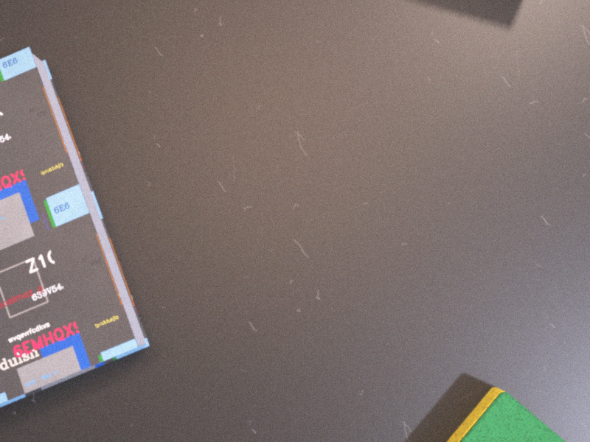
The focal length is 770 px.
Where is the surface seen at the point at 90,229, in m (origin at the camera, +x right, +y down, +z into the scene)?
(-0.133, 0.006, 0.503)

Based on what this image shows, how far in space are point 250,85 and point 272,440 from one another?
0.239 meters

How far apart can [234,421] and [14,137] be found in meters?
0.239

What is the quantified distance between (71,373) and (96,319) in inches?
1.47

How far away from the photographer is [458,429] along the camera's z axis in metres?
0.483

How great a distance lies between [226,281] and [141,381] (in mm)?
87

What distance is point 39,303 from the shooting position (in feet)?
1.639

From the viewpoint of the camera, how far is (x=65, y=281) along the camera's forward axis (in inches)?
19.69

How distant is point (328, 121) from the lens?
0.525 meters

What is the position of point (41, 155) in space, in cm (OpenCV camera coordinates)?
(-16.9, -4.3, 51.3)

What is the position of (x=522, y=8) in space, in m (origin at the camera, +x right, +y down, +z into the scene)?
(0.154, -0.144, 0.522)

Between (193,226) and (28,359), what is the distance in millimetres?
136

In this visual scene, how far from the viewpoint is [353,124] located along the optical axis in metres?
0.523

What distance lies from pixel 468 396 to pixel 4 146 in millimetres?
347

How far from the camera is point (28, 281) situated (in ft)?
1.648

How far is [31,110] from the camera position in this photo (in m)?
0.518

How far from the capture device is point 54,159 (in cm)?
51.2

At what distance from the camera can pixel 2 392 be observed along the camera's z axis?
19.46 inches
